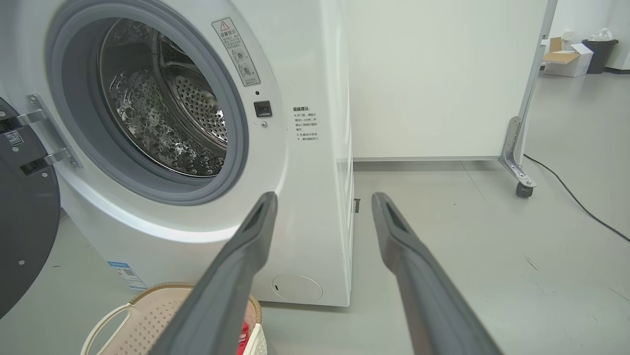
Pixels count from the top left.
Does the gap between the lens and the surface at [59, 315] exceed 100 cm? Return a boolean.

False

The surface at [270, 199] is how far from the camera?

10.3 cm.

Which is closer to the camera if you compare the surface at [295, 158] and the surface at [161, 78]?

The surface at [295, 158].

What's the depth of the surface at [289, 127] in this frame?

30.8 cm.

Distance of the surface at [85, 81] from camera < 60 cm? Return a boolean.

True

Range to the surface at [360, 304]?

54.5 cm.

